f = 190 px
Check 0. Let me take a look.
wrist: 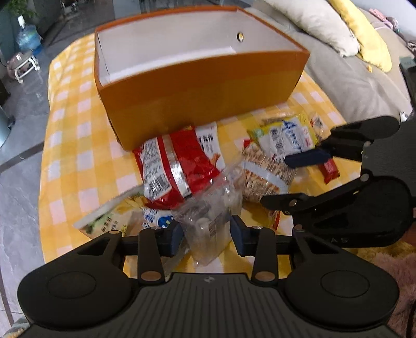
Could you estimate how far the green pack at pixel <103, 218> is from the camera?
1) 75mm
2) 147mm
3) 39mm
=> 2
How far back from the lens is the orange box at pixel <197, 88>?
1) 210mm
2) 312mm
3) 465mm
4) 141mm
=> 1
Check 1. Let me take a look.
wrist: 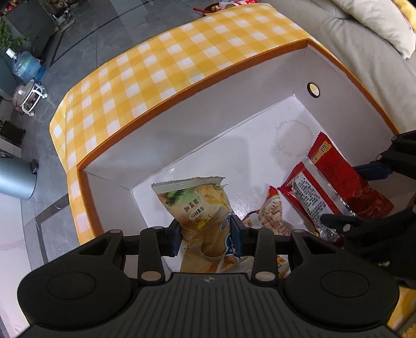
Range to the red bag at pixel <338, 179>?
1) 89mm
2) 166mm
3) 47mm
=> 2
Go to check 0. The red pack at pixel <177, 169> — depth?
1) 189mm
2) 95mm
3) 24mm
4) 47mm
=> 1
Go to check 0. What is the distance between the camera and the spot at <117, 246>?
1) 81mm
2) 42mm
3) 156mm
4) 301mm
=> 1
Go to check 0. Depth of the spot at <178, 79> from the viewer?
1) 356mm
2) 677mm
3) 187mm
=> 3
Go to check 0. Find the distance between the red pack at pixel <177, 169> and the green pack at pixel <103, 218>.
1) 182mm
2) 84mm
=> 2
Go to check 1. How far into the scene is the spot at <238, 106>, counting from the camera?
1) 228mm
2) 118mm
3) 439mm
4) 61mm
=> 1
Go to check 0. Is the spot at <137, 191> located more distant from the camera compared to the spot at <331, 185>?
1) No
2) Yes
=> 1
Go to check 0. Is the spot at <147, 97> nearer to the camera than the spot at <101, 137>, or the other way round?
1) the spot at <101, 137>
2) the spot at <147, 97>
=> 2
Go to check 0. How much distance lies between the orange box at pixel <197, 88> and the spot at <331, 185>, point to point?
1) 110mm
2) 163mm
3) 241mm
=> 3
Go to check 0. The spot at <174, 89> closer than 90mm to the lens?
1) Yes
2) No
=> 2
